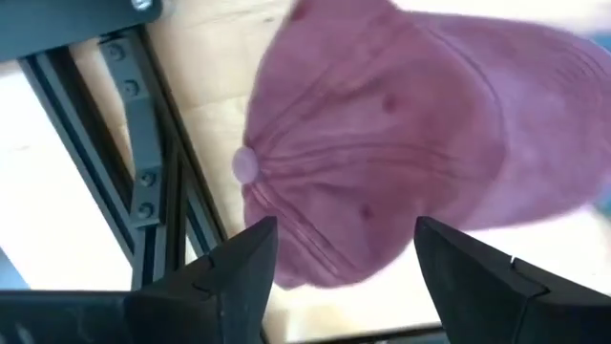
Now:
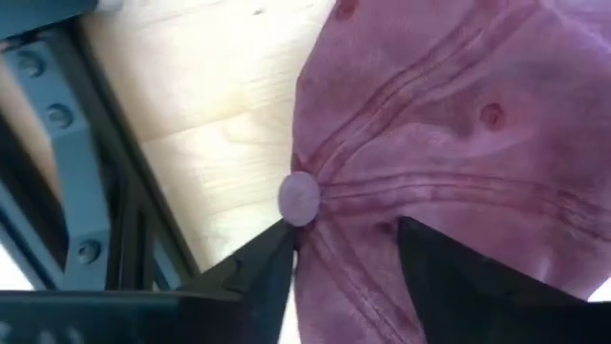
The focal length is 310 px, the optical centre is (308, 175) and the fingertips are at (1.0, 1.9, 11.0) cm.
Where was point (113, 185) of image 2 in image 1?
[163, 139]
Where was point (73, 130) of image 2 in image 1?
[140, 97]
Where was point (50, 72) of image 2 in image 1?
[127, 58]
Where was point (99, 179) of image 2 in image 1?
[156, 132]
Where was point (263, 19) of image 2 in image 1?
[270, 26]
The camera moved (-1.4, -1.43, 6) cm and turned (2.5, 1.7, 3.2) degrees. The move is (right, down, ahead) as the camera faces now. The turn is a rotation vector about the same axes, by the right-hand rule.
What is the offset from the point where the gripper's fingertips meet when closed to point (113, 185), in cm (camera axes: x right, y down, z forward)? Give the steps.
Match in image 1: (163, 139)
Lens distortion: small
Without the rotation = (163, 139) rotated by (-2.5, -1.7, -3.2) degrees = (151, 161)
Shift in x = 151 - 113 = 38 px
Pixels from centre = 151 - 308 = -157 px
Depth = (focal length * move right - pixels from centre * move ahead) / shift = (310 * (-1.4) - (-157) * 6) / 38 = (-434 - (-942)) / 38 = 508 / 38 = 13.4 cm
Right of the camera = (x - centre x) * depth / focal length = (113 - 308) * 13.4 / 310 = -8.4 cm
Down from the camera = (y - centre y) * depth / focal length = (185 - 175) * 13.4 / 310 = 0.4 cm
From the fingertips = (right, down, depth) - fingertips = (-8.4, 0.4, 13.4) - (1.0, 1.9, 11.0) = (-9.4, -1.5, 2.4) cm
Would closing now pinch that exact spot? no
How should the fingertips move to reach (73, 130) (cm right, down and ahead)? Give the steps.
Match in image 1: (140, 97)
Lens distortion: small
Without the rotation = (140, 97) rotated by (-2.5, -1.7, -3.2) degrees = (126, 120)
Shift in x = 126 - 73 = 53 px
Pixels from centre = 126 - 308 = -182 px
Depth = (focal length * move right - pixels from centre * move ahead) / shift = (310 * (-1.4) - (-182) * 6) / 53 = (-434 - (-1092)) / 53 = 658 / 53 = 12.4 cm
Right of the camera = (x - centre x) * depth / focal length = (73 - 308) * 12.4 / 310 = -9.4 cm
Down from the camera = (y - centre y) * depth / focal length = (130 - 175) * 12.4 / 310 = -1.8 cm
From the fingertips = (right, down, depth) - fingertips = (-9.4, -1.8, 12.4) - (1.0, 1.9, 11.0) = (-10.4, -3.7, 1.4) cm
Would closing now pinch that exact spot? no
